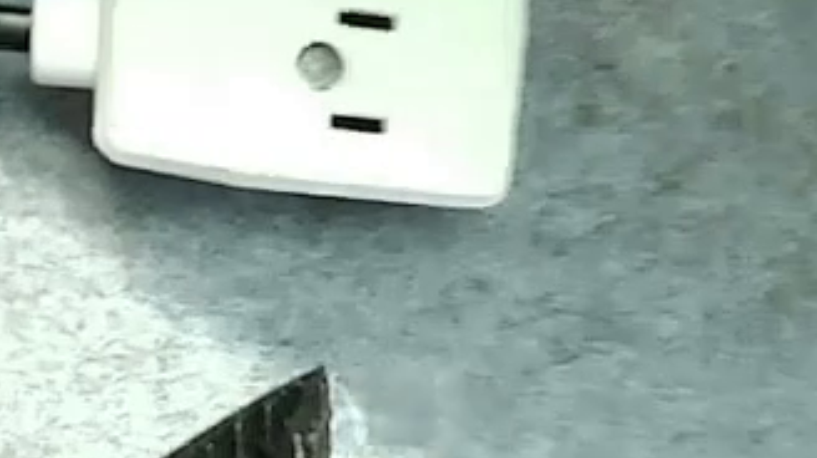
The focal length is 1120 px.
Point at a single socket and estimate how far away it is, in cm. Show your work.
Location: (310, 98)
Opposite edges: (32, 35), (520, 87)
Apparent span = sqrt((520 - 32)^2 + (87 - 35)^2) = 491 px
Physical span ≈ 5.6 cm
Depth = focal length * physical span / apparent span = 1120 * 5.6 / 491 = 12.8 cm
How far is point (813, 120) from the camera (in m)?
0.158
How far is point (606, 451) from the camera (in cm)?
16.1
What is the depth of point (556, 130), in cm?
15.4
